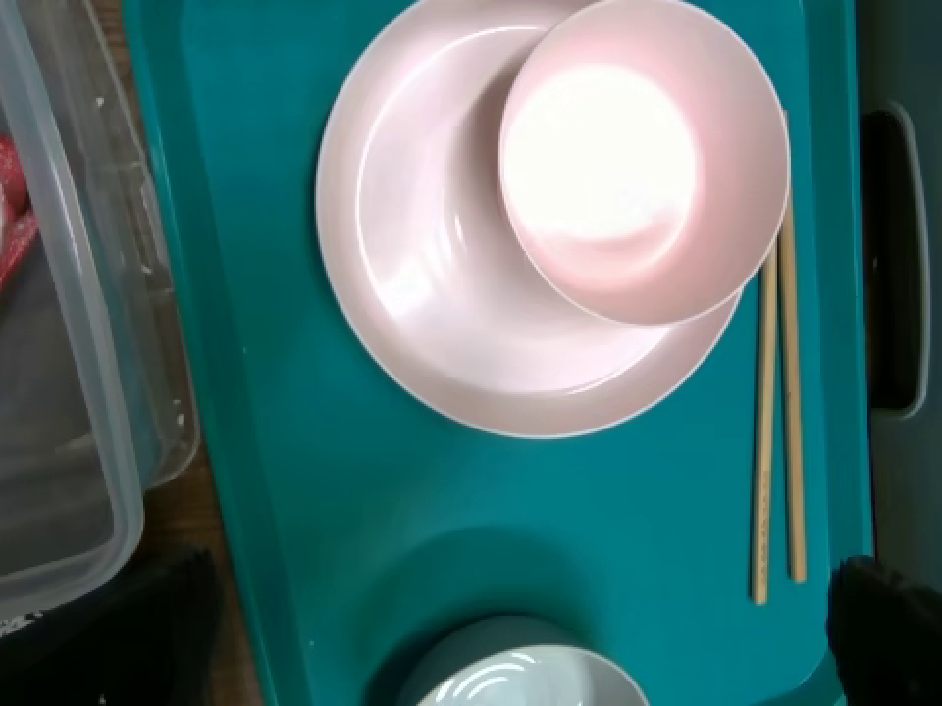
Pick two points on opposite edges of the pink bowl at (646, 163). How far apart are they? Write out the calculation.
Real size ≈ 11.5 cm
Edge pixels: (501, 162), (789, 162)
Size in the image = 789 - 501 = 288 px
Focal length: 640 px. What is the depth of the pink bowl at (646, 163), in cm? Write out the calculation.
Depth = focal length · real size / size in the image = 640 · 11.5 / 288 = 25.6 cm
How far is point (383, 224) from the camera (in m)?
0.25
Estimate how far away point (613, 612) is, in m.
0.31
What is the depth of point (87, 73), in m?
0.23
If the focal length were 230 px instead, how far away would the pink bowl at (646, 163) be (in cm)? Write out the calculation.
Depth = focal length · real size / size in the image = 230 · 11.5 / 288 = 9.2 cm
